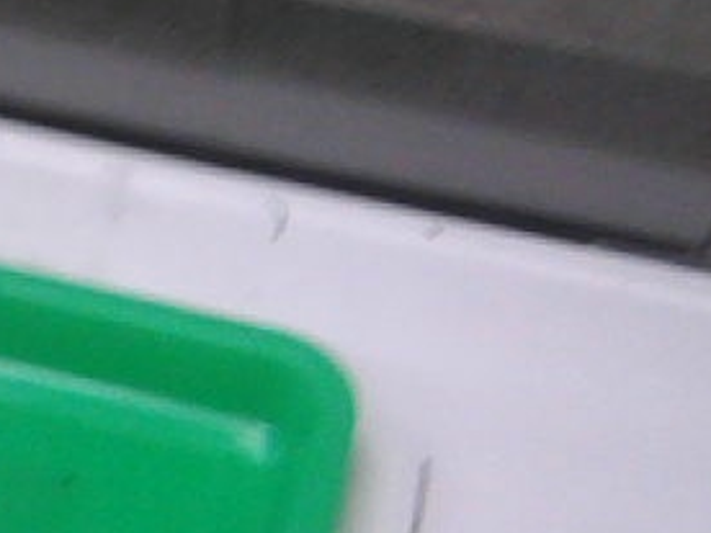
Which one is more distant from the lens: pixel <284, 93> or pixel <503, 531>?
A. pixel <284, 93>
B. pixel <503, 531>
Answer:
A. pixel <284, 93>
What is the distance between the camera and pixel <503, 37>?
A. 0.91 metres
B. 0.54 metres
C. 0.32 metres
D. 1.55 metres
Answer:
B. 0.54 metres
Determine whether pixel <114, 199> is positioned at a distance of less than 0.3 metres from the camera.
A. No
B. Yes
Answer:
A. No
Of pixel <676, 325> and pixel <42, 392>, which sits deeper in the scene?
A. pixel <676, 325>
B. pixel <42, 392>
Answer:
A. pixel <676, 325>
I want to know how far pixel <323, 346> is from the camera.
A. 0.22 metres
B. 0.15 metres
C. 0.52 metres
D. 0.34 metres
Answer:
C. 0.52 metres
